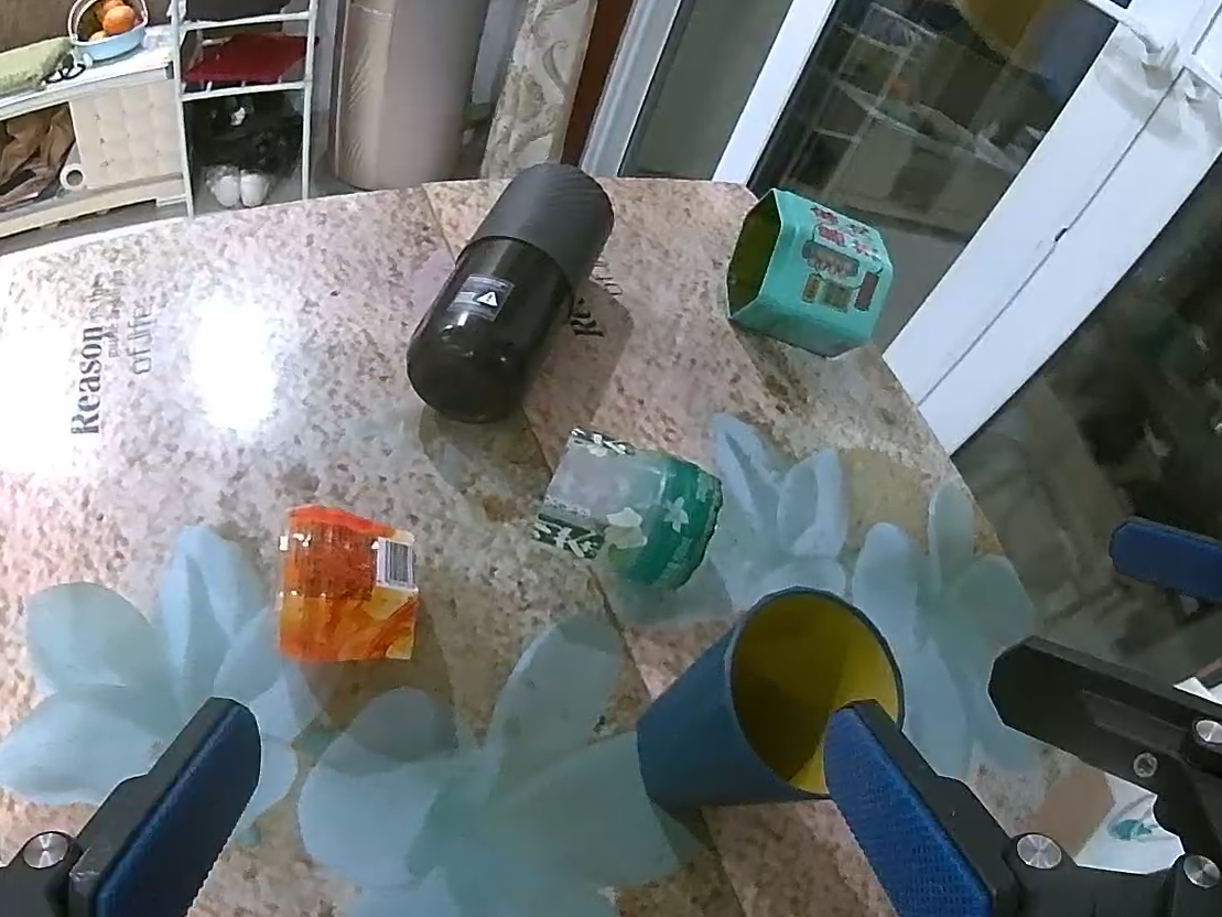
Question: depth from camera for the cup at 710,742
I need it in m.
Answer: Around 0.222m.

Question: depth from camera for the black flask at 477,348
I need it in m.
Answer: Around 0.323m.

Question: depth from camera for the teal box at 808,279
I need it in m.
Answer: Around 0.412m.

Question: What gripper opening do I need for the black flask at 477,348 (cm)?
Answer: 6.7cm or so.

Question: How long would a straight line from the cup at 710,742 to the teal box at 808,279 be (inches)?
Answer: roughly 12.8in

